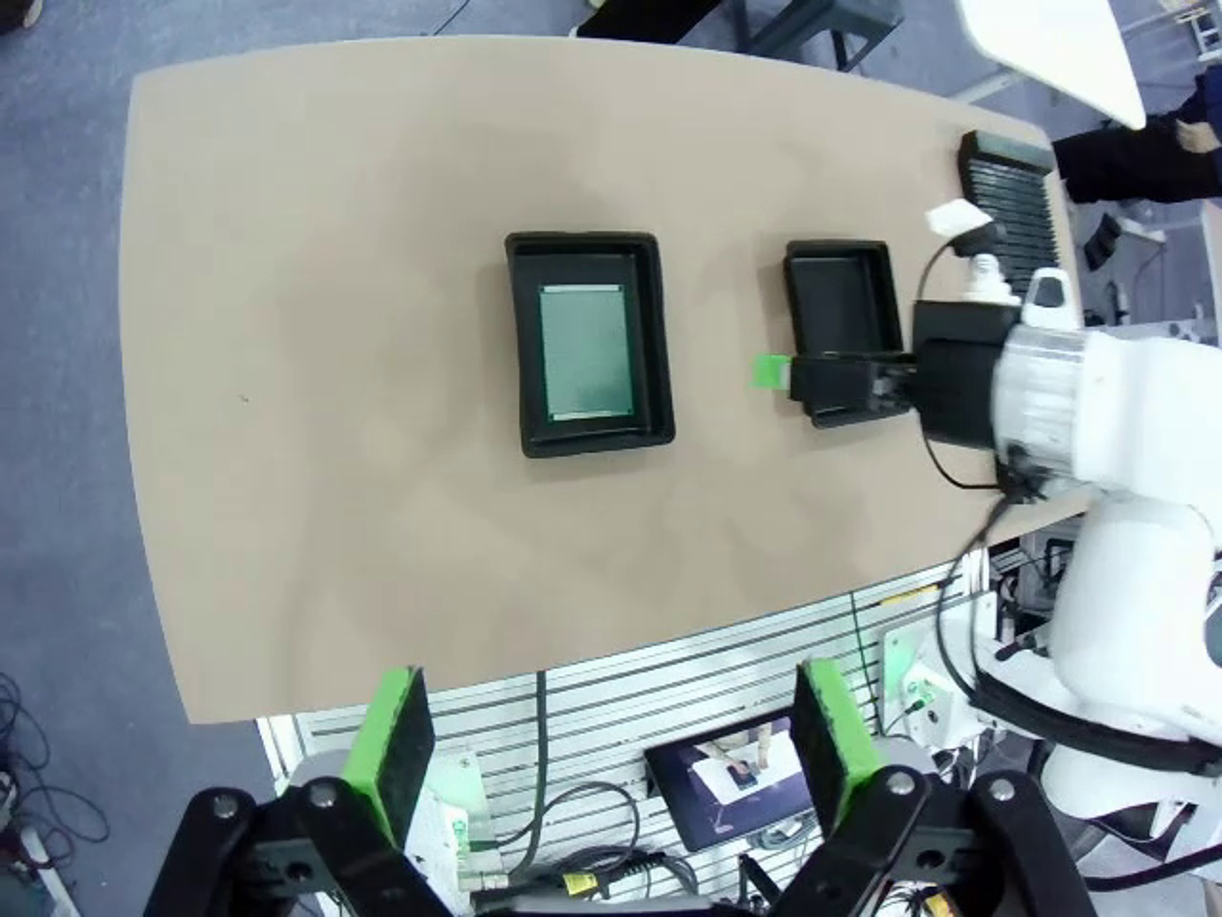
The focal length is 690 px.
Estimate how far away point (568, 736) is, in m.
0.775
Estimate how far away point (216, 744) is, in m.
1.296
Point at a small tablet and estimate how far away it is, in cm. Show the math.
Position in the image: (587, 287)
Endpoints: (582, 234), (598, 449)
Size in the image = √((598 − 582)² + (449 − 234)²) = 216 px
True size ≈ 18.8 cm
Distance = focal length × true size / size in the image = 690 × 18.8 / 216 = 60.1 cm
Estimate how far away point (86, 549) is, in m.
1.176
